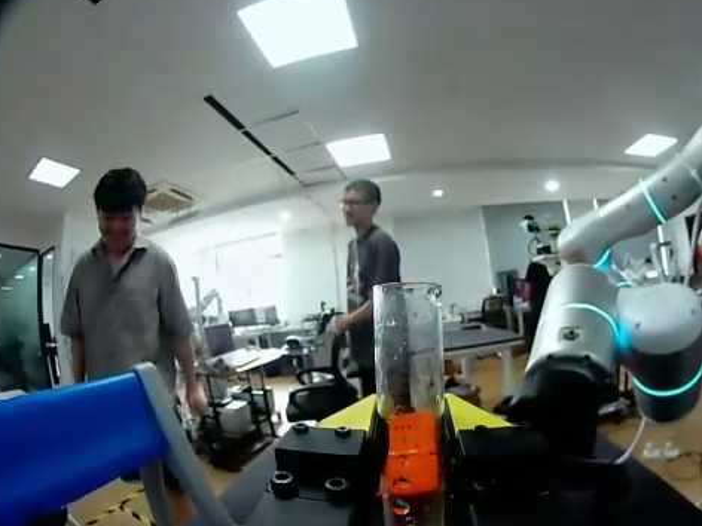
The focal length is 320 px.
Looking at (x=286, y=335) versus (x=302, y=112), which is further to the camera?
(x=286, y=335)

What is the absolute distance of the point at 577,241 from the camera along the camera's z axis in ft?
1.701

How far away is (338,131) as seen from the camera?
2.835 meters

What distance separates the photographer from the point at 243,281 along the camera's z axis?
18.503 ft

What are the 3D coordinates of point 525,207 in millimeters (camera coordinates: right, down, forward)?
(3080, -1048, 4981)

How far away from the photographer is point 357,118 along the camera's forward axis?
103.57 inches

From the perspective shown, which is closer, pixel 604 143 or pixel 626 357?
pixel 626 357

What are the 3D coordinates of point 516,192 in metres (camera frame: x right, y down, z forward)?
(2.570, -1.161, 4.416)

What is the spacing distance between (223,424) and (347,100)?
275.6cm

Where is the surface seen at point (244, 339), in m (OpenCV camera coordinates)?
(-1.916, 1.308, 5.267)

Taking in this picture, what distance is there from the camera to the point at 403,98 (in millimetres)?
2349

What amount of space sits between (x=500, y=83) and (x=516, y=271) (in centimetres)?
363.9

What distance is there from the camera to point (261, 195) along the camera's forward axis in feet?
13.795

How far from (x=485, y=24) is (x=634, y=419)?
2.852 m

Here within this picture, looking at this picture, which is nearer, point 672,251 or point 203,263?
point 672,251

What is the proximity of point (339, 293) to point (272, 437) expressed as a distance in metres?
3.212

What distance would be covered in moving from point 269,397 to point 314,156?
245.0cm

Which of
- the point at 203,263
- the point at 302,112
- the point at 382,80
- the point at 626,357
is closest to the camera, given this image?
the point at 626,357

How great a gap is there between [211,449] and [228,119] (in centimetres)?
258.7

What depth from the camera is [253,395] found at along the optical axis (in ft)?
8.142

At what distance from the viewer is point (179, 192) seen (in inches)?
139.56

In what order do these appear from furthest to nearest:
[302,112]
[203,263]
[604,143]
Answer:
[203,263], [604,143], [302,112]

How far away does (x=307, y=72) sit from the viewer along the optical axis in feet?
6.381
